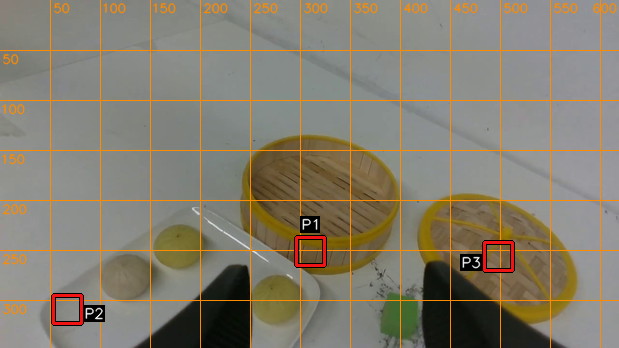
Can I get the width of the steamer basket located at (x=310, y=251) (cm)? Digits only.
22.6

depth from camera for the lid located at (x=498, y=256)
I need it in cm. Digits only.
59.2

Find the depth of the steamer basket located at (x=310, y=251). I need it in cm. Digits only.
54.6

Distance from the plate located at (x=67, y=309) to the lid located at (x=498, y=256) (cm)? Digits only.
52.9

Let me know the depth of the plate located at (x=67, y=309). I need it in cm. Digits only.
48.1

